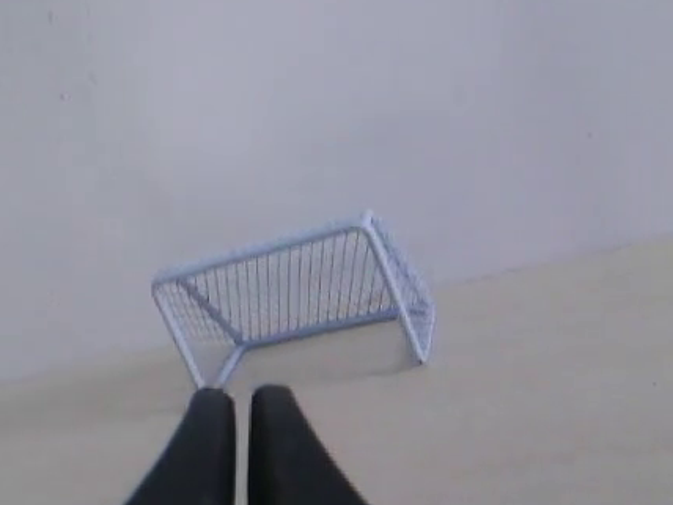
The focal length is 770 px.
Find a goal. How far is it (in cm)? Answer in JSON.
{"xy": [337, 276], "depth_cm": 72.5}
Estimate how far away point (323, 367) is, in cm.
67.9
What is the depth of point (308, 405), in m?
0.631
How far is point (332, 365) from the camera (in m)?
0.674
